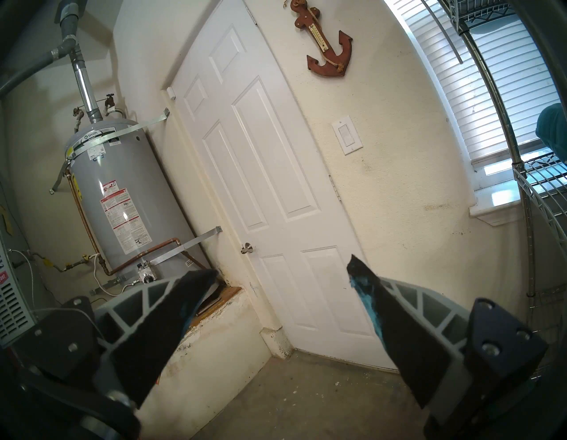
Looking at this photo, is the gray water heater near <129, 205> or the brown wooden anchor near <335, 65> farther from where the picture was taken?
the gray water heater
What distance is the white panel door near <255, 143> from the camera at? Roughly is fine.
approx. 102 centimeters
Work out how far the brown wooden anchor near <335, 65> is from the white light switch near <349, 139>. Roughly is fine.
approx. 23 centimeters
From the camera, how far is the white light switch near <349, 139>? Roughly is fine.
approx. 69 centimeters
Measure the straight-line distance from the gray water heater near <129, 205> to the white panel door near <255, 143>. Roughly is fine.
approx. 92 centimeters
